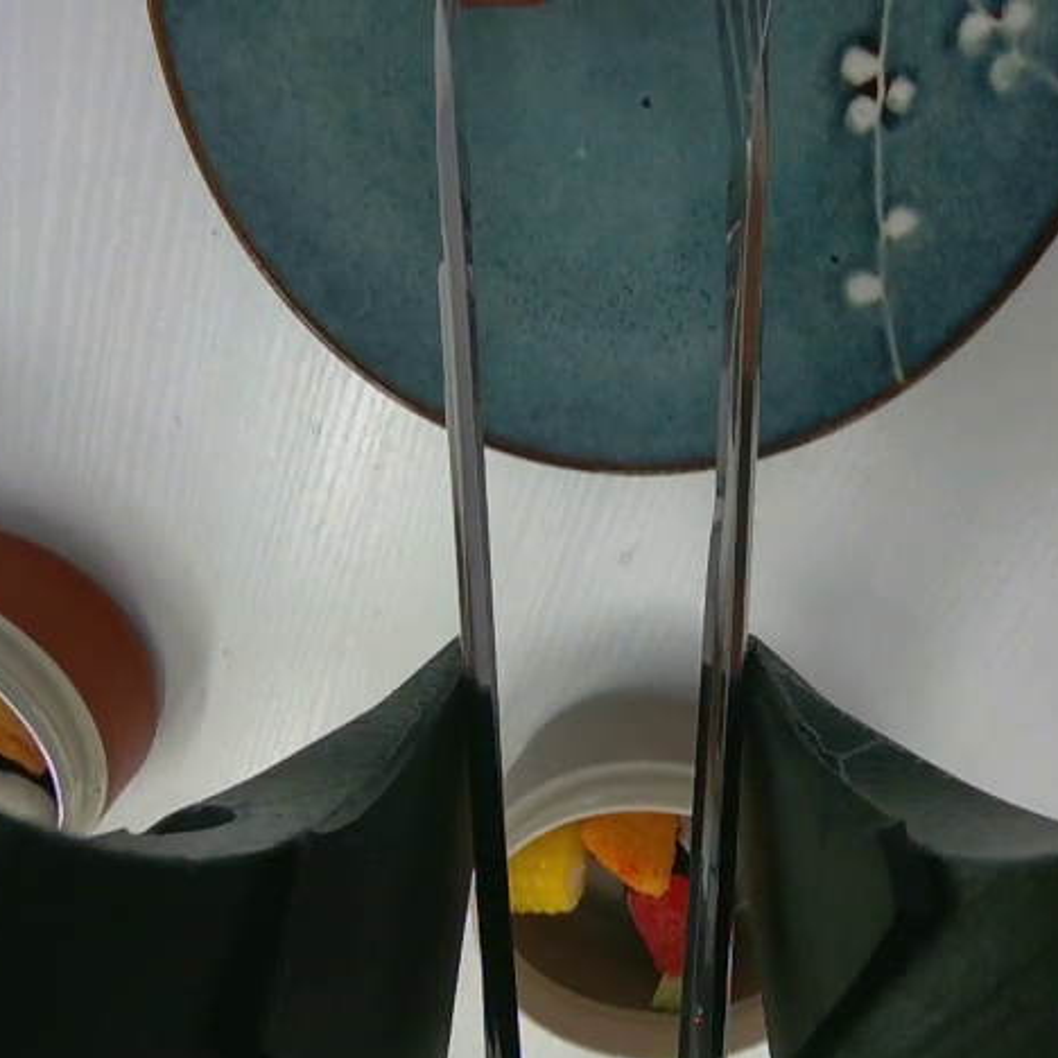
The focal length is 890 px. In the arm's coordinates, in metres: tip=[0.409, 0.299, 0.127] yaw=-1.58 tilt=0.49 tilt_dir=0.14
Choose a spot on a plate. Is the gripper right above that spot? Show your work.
Plate: pixel (941, 125)
Where the gripper would land: (634, 479)
Gap right in the image: about 0.069 m
Gap up in the image: about 0.084 m
Image right, in the arm's axes = (cos(yaw), sin(yaw)) = (cos(-1.58), sin(-1.58)) = (-0.009, -1.000)
Image up, in the arm's axes = (-sin(yaw), cos(yaw)) = (1.000, -0.009)
Move = gap right * image right + gap up * image up = 0.069 * (-0.009, -1.000) + 0.084 * (1.000, -0.009) = (0.083, -0.070) m
Goal = tip + move = (0.409, 0.299) + (0.083, -0.070) = (0.492, 0.229) m
Distance to move = sqrt(0.083^2 + (-0.070)^2) = 0.109 m
Lined up (within 0.02 m)? 0.109 >= 0.02, so no
